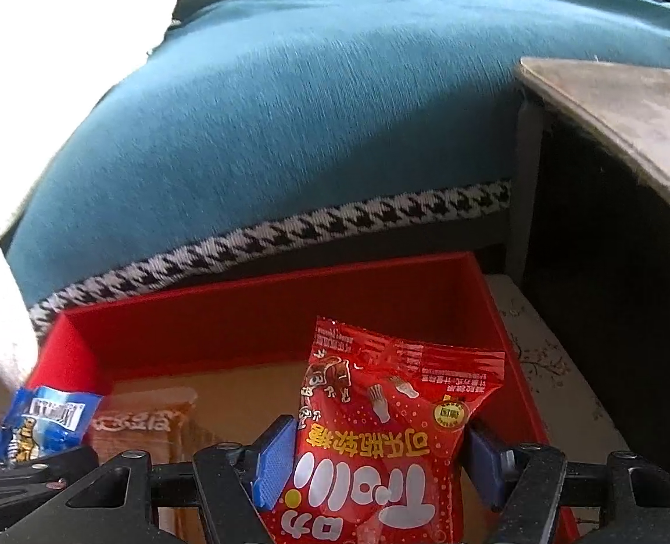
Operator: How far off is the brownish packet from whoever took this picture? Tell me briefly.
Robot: About 24.2 centimeters.
